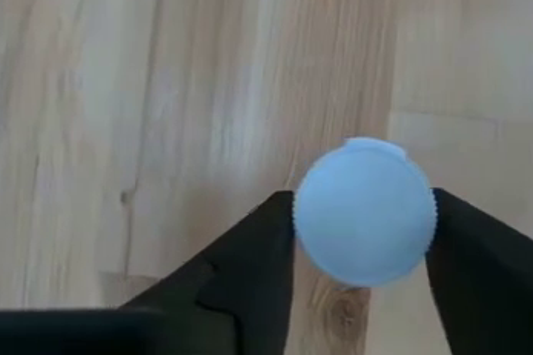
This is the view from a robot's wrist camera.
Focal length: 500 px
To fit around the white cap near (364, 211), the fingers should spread 2.7 cm.
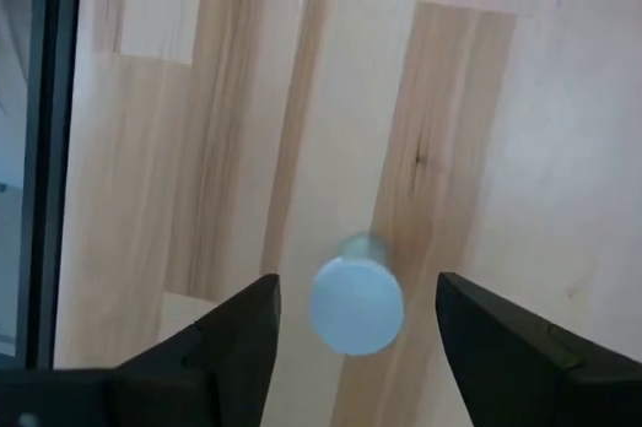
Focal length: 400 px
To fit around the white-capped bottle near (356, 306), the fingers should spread 2.5 cm.
